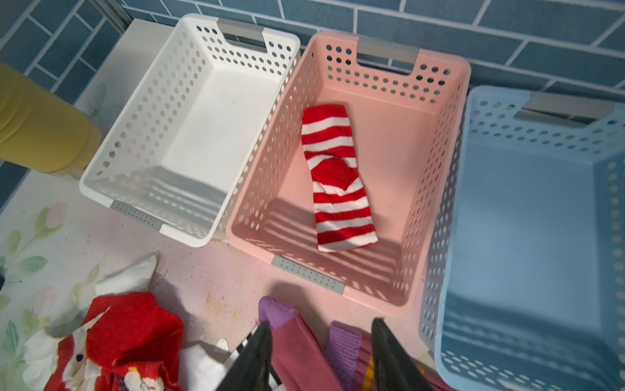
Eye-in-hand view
Operator: A person stands in front of the camera, facing it. Which of their hands, left or right, is nearer to the pink basket at 436,189?
[A] right
[B] left
Robot: [B]
Operator: For someone looking through this camera's viewfinder, is the white basket at 142,111 on their left or right?
[A] right
[B] left
Robot: [B]
